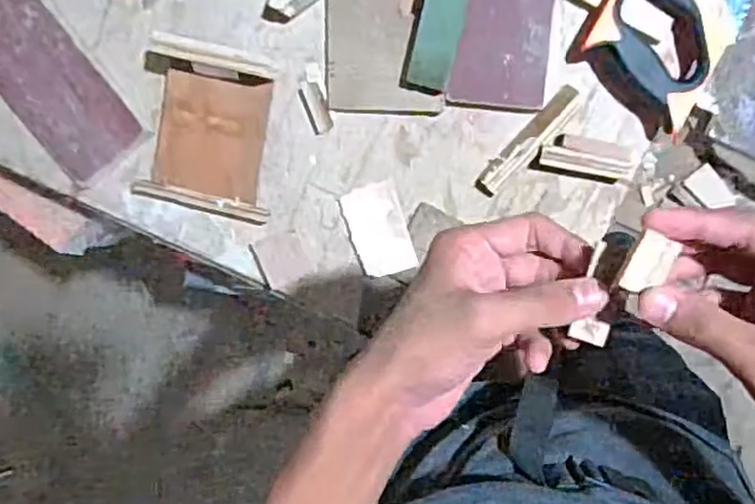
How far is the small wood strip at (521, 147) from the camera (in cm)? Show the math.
Edge pixels: (580, 90), (480, 192)
Physical size ≈ 13.5 cm
Size in the image = sqrt((580 - 480)^2 + (192 - 90)^2) = 143 px
Focal length ≈ 700 px
Distance = focal length * physical size / size in the image = 700 * 13.5 / 143 = 66.1 cm
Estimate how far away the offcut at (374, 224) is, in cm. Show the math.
Edge pixels: (364, 185), (395, 278)
Physical size ≈ 9.7 cm
Size in the image = sqrt((395 - 364)^2 + (278 - 185)^2) = 98 px
Distance = focal length * physical size / size in the image = 700 * 9.7 / 98 = 69.3 cm
